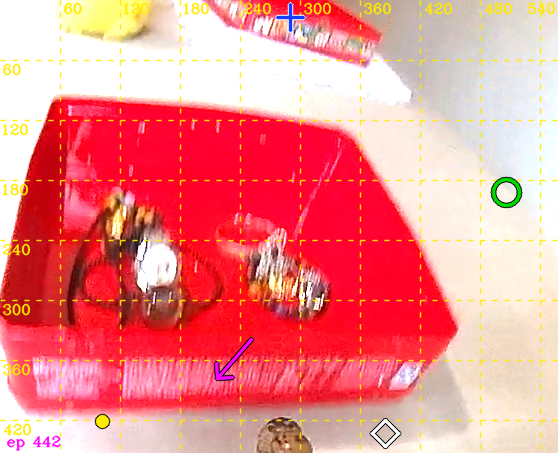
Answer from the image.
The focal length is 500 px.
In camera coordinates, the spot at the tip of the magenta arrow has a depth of 23.7cm.
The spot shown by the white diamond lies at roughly 27.6cm from the camera.
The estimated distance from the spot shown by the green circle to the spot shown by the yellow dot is 62.4cm.
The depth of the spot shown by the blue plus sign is 70.7cm.
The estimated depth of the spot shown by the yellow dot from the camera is 22.9cm.
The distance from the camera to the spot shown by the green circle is 66.5cm.
